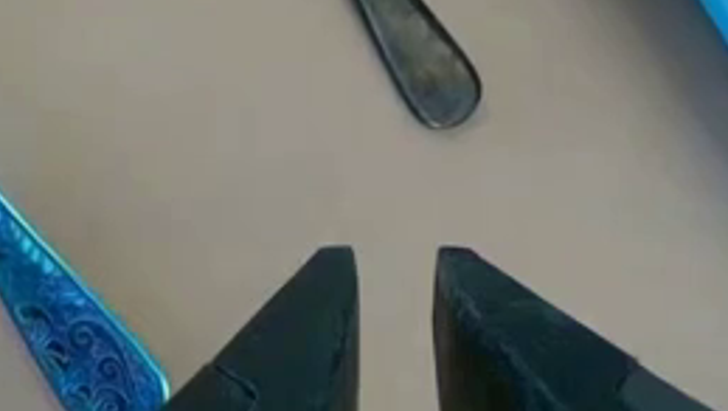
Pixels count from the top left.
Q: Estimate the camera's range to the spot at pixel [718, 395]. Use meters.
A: 0.254 meters
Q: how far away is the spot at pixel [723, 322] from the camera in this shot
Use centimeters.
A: 25.6 centimeters
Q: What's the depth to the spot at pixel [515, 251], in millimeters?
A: 232 millimeters
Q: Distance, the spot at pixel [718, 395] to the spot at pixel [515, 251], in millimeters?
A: 73 millimeters
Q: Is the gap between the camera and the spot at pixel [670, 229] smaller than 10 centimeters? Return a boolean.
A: false
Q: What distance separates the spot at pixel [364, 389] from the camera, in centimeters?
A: 21.4 centimeters
